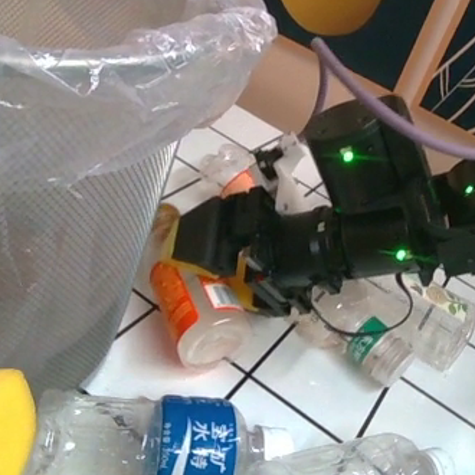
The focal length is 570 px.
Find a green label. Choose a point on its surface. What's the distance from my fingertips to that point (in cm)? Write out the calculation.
Where the fingertips would meet: pixel (312, 399), depth ≈ 9.4 cm
Green label: pixel (372, 331), depth ≈ 48.7 cm
Ahead = object depth - fingertip depth = 48.7 - 9.4 = 39.3 cm
Right of the fingertips ≈ 5.7 cm
Down from the fingertips ≈ 8.6 cm
Straight-line distance = √(ahead² + right² + down²) = √(39.3² + 5.7² + 8.6²) = 40.6 cm
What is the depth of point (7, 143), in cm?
21.1
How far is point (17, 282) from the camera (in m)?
0.281
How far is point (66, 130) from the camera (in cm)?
22.1
